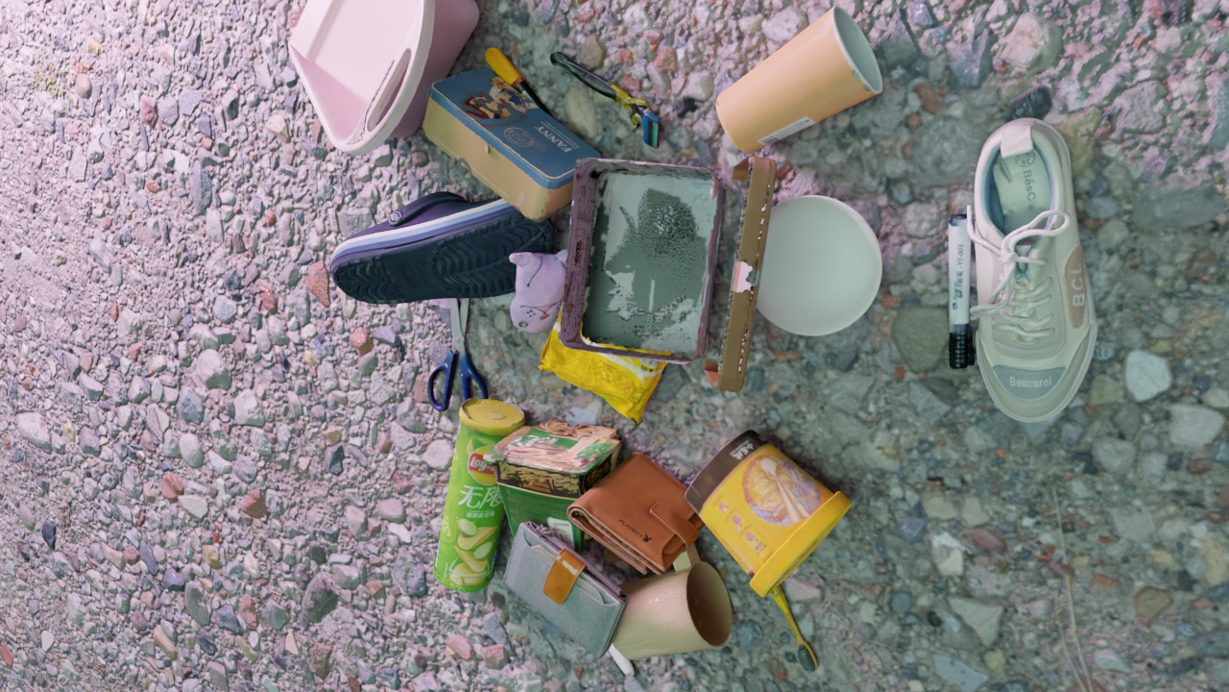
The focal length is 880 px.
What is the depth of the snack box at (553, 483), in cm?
91.0
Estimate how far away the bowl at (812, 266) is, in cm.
76.3
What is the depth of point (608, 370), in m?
0.867
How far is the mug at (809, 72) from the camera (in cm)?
74.1
